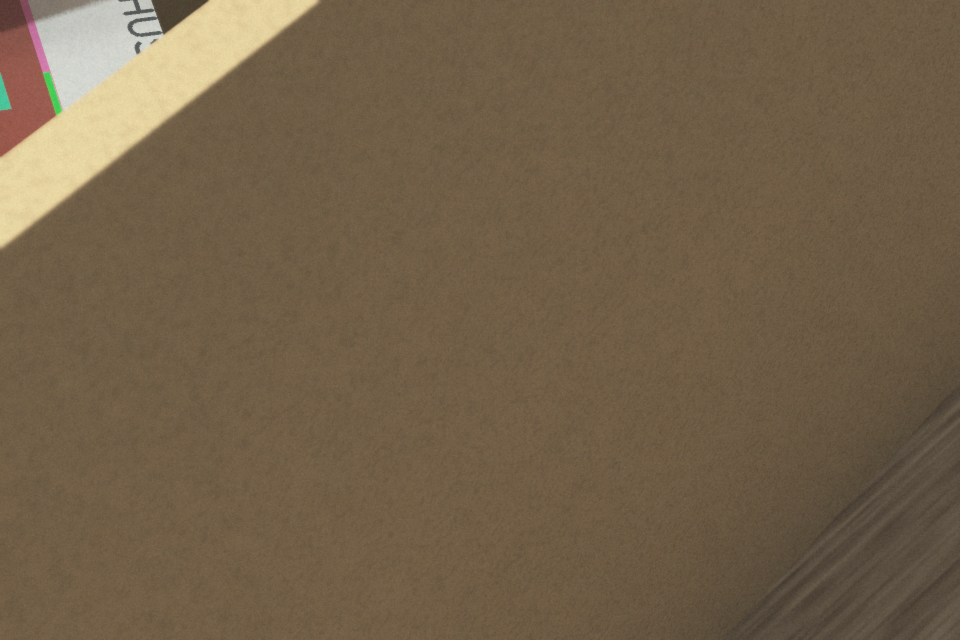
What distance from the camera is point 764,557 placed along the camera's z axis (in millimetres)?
460

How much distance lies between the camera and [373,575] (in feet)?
1.087

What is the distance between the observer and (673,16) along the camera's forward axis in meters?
0.319

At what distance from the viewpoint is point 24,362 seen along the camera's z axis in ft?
0.802

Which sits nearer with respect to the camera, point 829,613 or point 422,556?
point 422,556

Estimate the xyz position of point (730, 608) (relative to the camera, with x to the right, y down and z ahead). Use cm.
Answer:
(4.6, 5.2, 45.9)

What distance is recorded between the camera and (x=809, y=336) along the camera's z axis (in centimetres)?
42.0

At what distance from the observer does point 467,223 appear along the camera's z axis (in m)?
0.303

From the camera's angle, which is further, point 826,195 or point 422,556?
point 826,195

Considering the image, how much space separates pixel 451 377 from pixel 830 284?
0.113m

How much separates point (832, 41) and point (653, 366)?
2.13 inches

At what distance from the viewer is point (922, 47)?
39.4 centimetres

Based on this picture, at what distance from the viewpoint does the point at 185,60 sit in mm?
248

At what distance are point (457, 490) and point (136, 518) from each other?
72 mm

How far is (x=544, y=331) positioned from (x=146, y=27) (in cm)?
9.1

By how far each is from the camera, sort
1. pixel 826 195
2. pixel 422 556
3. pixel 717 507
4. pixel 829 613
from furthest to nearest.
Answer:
pixel 829 613, pixel 717 507, pixel 826 195, pixel 422 556

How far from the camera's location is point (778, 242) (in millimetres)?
387

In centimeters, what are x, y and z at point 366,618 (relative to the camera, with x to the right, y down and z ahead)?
(-1.5, 4.0, 33.6)

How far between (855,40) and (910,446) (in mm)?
142

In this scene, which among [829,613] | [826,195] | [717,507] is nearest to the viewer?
[826,195]

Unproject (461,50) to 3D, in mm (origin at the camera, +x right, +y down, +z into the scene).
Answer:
(-2, -30, 281)

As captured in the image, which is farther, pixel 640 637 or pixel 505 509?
pixel 640 637

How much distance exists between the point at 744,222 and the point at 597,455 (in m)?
0.041
